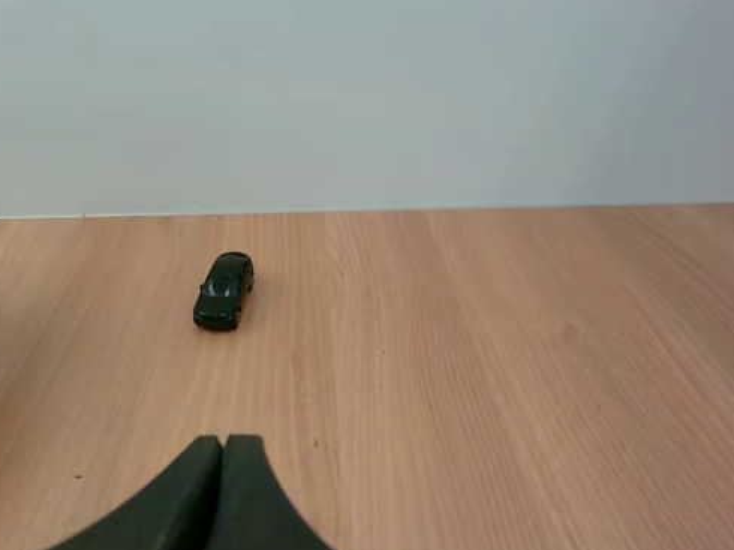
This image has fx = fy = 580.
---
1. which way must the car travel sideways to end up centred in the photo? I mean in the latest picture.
right
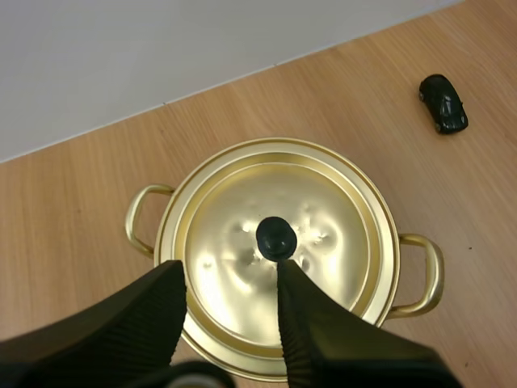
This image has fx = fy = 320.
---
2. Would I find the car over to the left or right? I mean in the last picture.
right
